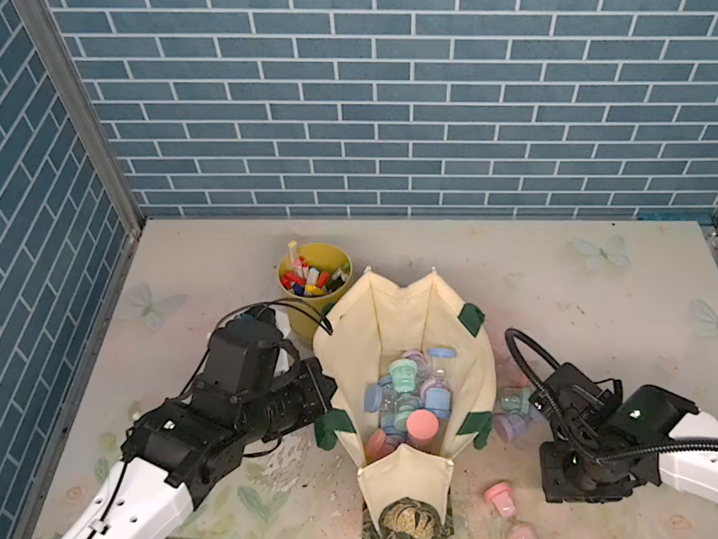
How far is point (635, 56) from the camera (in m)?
1.003
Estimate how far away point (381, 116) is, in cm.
108.9
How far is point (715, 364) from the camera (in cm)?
103.3
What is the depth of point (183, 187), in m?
1.214
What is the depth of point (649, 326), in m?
1.087
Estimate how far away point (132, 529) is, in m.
0.473
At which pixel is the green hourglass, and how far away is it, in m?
(403, 370), 0.928 m
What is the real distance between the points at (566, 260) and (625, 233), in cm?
13.9
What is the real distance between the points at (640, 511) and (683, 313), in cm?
38.3
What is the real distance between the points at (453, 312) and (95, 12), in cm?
70.4
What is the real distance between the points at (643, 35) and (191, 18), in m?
0.703
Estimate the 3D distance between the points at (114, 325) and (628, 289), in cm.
91.6
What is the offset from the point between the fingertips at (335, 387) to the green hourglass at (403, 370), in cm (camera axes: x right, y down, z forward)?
8.5, 0.2, 14.8
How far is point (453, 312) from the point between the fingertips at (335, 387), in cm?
19.6
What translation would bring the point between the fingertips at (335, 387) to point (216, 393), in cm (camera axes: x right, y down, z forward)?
-8.6, -3.2, -20.6
